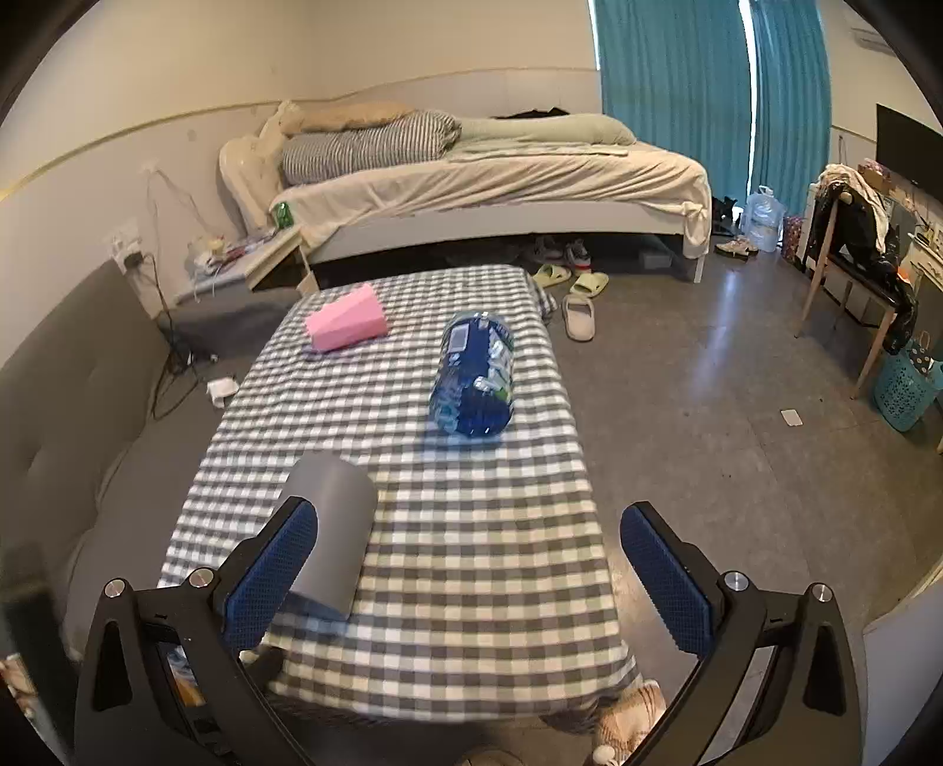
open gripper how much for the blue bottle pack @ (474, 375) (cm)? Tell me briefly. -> For the blue bottle pack @ (474, 375), the width is 6.1 cm.
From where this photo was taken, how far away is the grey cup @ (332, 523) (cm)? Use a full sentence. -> Along the camera's viewing axis, the grey cup @ (332, 523) is 20.6 cm out.
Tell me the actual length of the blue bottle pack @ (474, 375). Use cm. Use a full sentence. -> At its longest, the blue bottle pack @ (474, 375) measures roughly 11.4 cm.
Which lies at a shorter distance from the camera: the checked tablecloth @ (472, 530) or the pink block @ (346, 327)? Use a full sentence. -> In the depth comparison of the checked tablecloth @ (472, 530) and the pink block @ (346, 327), the closer one is the checked tablecloth.
